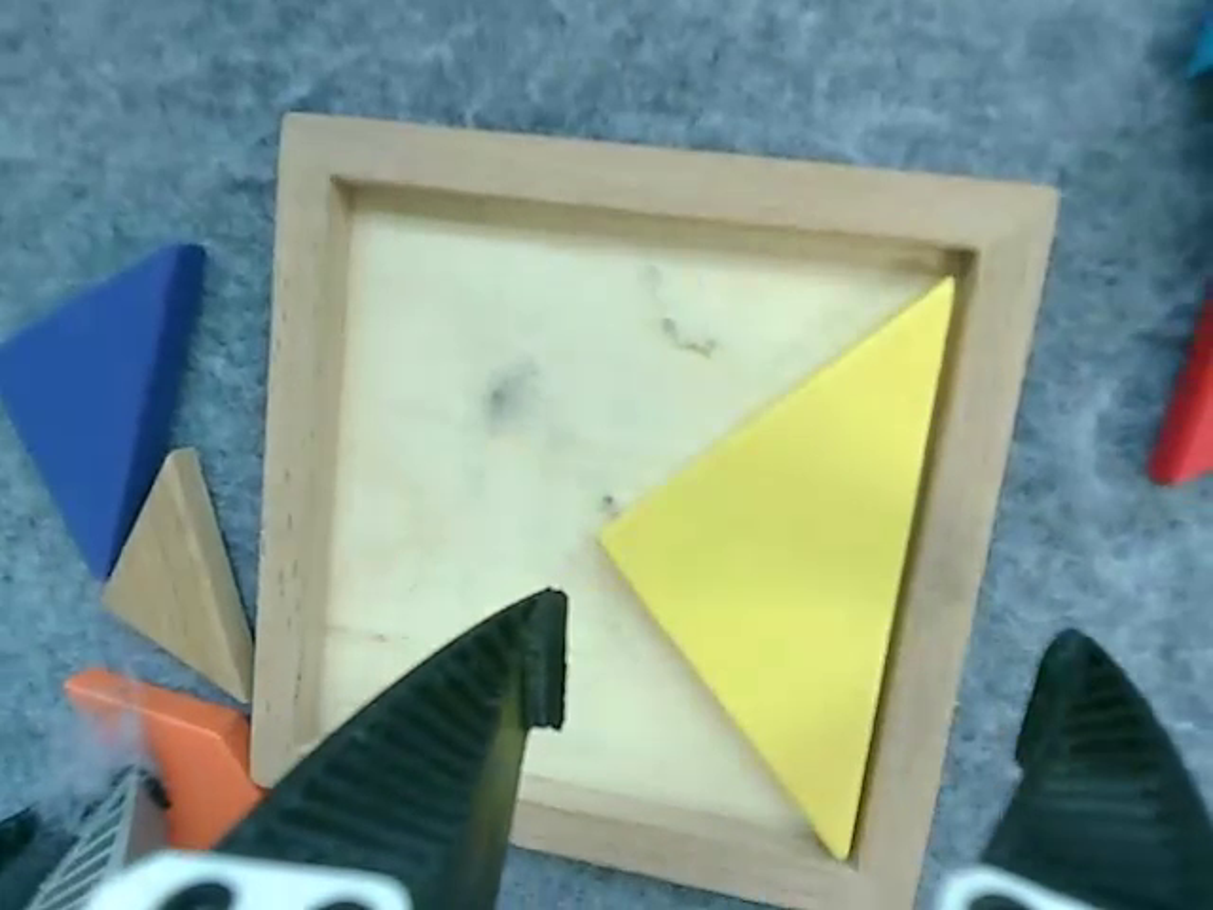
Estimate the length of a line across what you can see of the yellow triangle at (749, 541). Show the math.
Real size ≈ 4.6 cm
Edge pixels: (616, 516), (902, 571)
Size in pixels = √((902 - 616)² + (571 - 516)²) = 291 px
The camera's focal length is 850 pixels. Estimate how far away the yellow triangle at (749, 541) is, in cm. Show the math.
Depth = focal length · real size / size in pixels = 850 · 4.6 / 291 = 13.4 cm
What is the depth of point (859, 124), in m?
0.132
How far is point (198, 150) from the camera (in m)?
0.152
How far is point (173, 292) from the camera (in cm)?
15.0
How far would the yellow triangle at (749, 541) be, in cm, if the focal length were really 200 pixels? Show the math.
Depth = focal length · real size / size in pixels = 200 · 4.6 / 291 = 3.2 cm
